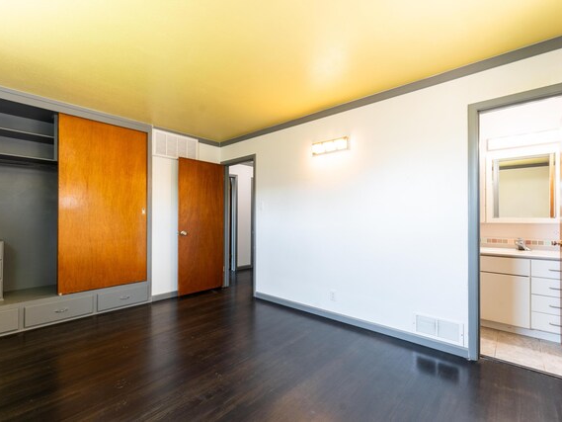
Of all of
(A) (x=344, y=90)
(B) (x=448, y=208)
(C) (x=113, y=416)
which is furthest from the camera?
(A) (x=344, y=90)

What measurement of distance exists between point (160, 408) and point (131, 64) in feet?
8.92

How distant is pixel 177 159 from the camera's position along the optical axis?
14.5ft

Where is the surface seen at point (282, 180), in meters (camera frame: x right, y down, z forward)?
(0.04, -0.45, 3.87)

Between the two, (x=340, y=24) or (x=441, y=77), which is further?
(x=441, y=77)

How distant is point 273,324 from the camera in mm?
3140

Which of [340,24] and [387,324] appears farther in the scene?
[387,324]

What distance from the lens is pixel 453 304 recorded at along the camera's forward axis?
233 centimetres

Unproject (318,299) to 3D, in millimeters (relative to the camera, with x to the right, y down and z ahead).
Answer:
(496, 1152, 3398)

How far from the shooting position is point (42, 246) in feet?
12.1

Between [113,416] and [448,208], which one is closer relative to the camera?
[113,416]

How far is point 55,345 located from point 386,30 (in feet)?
13.3

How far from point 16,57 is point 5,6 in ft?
2.47

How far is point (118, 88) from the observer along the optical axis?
113 inches

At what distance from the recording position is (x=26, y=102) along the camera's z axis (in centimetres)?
307

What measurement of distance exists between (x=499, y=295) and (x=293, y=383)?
2.43m

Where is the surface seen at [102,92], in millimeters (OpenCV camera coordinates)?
(-1944, -1296, 2995)

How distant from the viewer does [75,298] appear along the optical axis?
11.1 ft

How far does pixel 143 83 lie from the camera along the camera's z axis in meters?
2.75

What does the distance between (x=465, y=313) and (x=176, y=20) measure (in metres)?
3.27

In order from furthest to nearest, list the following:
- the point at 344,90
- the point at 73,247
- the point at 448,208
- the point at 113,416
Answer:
the point at 73,247
the point at 344,90
the point at 448,208
the point at 113,416

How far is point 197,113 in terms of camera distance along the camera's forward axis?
11.6 ft

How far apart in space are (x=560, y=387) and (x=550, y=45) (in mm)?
2546
